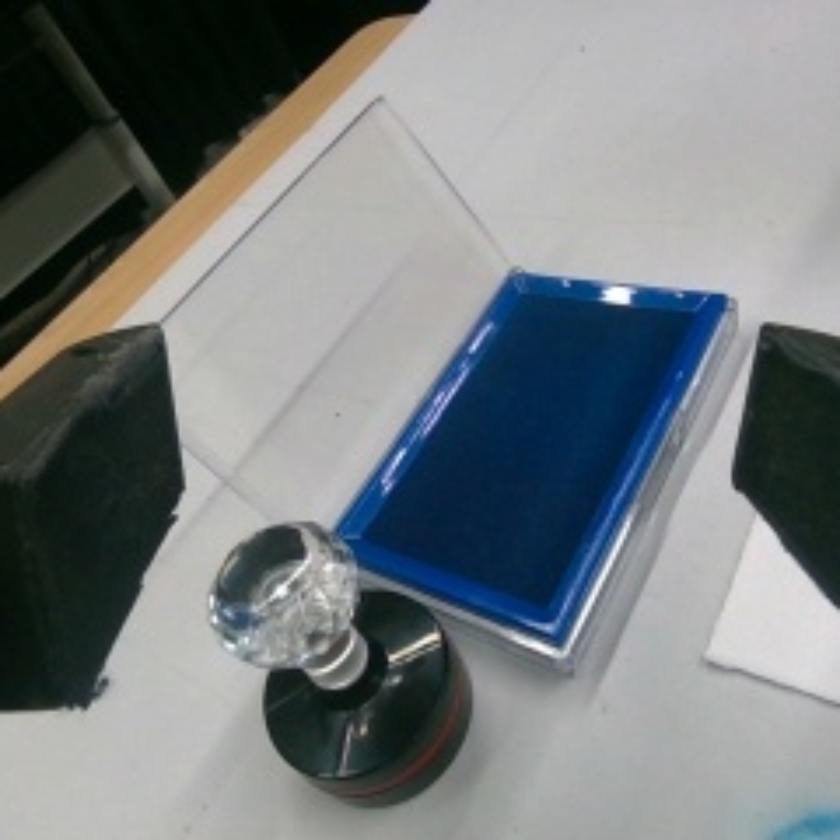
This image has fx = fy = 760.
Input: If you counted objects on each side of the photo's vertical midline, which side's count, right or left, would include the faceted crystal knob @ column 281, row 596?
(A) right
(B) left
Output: (B)
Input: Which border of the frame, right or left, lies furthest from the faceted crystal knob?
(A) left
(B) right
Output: (B)
